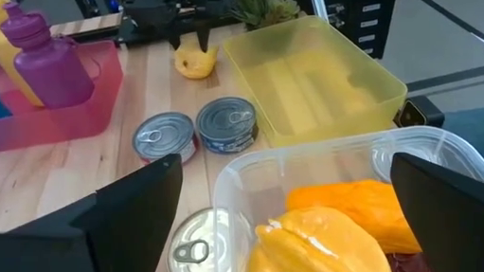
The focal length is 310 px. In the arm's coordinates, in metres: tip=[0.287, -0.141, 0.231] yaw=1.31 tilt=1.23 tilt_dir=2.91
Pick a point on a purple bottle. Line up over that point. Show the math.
Purple bottle: at (48, 65)
Where the gripper would land: below the image
Offset right in the image ~ -0.301 m
Offset up in the image ~ 0.272 m
Image right, in the arm's axes = (cos(yaw), sin(yaw)) = (cos(1.31), sin(1.31)) = (0.258, 0.966)
Image up, in the arm's axes = (-sin(yaw), cos(yaw)) = (-0.966, 0.258)
Move = offset right * image right + offset up * image up = -0.301 * (0.258, 0.966) + 0.272 * (-0.966, 0.258) = (-0.340, -0.221) m
Target = tip + move = (0.287, -0.141) + (-0.340, -0.221) = (-0.053, -0.362) m
Distance to move = sqrt((-0.340)**2 + (-0.221)**2) = 0.406 m
Lined up to begin with (within 0.02 m)? 0.406 >= 0.02, so no
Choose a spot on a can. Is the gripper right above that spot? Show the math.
Can: at (227, 127)
Where the gripper would land: below the image
Offset right in the image ~ -0.079 m
Offset up in the image ~ 0.242 m
Image right, in the arm's axes = (cos(yaw), sin(yaw)) = (cos(1.31), sin(1.31)) = (0.258, 0.966)
Image up, in the arm's axes = (-sin(yaw), cos(yaw)) = (-0.966, 0.258)
Move = offset right * image right + offset up * image up = -0.079 * (0.258, 0.966) + 0.242 * (-0.966, 0.258) = (-0.254, -0.014) m
Target = tip + move = (0.287, -0.141) + (-0.254, -0.014) = (0.033, -0.155) m
Distance to move = sqrt((-0.254)**2 + (-0.014)**2) = 0.254 m
Lined up (within 0.02 m)? 0.254 >= 0.02, so no
